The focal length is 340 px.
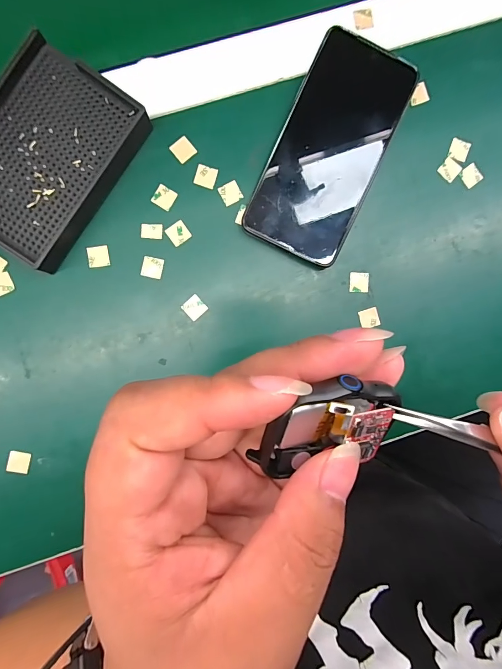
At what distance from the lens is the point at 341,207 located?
262mm

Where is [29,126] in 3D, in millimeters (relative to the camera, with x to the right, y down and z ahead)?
(-156, -146, 243)

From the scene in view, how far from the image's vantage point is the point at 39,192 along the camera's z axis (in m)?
0.246

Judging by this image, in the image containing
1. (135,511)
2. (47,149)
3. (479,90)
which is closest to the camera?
(135,511)

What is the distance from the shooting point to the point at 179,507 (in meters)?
0.099

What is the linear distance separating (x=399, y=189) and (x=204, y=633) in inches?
11.66

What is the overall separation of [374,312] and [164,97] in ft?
0.759

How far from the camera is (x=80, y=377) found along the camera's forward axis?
26.9 cm

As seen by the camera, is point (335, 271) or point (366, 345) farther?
point (335, 271)

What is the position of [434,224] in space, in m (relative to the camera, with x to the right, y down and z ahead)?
(0.149, -0.089, 0.280)

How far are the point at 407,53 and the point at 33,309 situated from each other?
1.156 ft

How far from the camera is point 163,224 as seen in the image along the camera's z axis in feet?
0.871

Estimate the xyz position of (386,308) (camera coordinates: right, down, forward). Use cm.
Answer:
(11.0, -2.1, 28.2)

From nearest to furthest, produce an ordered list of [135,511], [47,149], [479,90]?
[135,511] → [47,149] → [479,90]

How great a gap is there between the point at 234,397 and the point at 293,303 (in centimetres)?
19.7

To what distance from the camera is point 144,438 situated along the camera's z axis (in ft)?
0.282

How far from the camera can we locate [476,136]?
0.276 meters

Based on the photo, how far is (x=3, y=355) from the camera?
0.862 feet

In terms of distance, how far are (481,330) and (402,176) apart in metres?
0.144

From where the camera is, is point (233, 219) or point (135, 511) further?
point (233, 219)

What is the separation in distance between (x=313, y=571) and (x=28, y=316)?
0.862ft

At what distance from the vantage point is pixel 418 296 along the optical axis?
0.284 meters
